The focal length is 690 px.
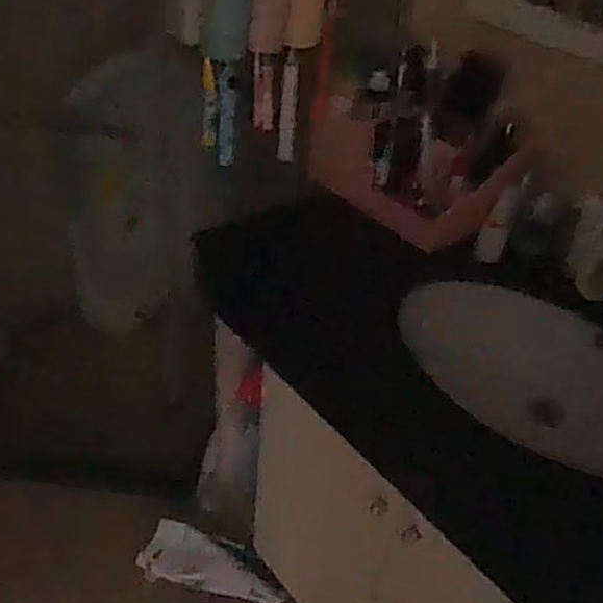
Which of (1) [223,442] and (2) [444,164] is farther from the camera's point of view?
(1) [223,442]

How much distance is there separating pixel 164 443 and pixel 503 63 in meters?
1.00

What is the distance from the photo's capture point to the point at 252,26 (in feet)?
3.51

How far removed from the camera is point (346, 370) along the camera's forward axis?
4.288ft

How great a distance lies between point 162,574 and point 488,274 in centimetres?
87.7

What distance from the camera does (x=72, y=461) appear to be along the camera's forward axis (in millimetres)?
1434

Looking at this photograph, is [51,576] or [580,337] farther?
[51,576]

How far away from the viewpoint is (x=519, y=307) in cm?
116.4

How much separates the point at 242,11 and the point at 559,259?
62.2 cm

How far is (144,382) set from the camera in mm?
1533

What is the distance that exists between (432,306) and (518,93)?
15.32 inches

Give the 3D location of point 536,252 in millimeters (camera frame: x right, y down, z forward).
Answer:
(388, -78, 1157)

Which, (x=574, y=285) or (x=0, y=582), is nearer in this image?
(x=574, y=285)

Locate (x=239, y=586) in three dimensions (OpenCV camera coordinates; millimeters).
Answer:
(-131, 596, 1377)

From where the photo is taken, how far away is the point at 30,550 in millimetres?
1343

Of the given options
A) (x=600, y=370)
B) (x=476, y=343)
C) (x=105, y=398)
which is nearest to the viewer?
(x=600, y=370)

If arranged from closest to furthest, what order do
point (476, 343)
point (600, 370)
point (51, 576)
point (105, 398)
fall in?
point (600, 370)
point (476, 343)
point (51, 576)
point (105, 398)

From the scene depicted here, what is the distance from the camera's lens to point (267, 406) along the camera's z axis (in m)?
1.24

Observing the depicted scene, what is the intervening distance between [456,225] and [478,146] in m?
0.16

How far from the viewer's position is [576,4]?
1509 mm

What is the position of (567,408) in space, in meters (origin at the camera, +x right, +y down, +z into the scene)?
(0.423, 0.172, 1.090)

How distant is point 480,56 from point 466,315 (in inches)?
17.33

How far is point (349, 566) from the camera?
1.25m
